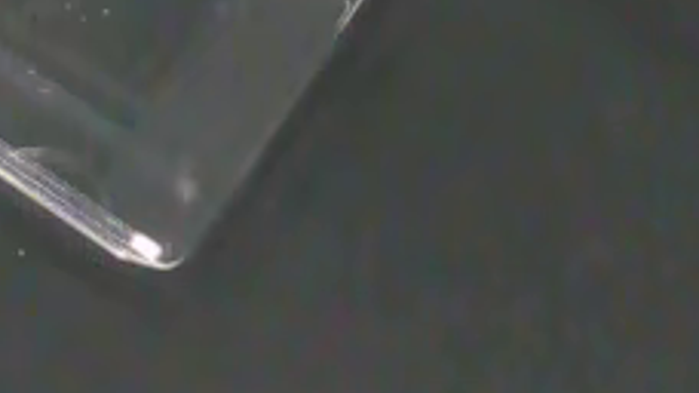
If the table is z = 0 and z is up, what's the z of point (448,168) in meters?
approx. 0.000 m

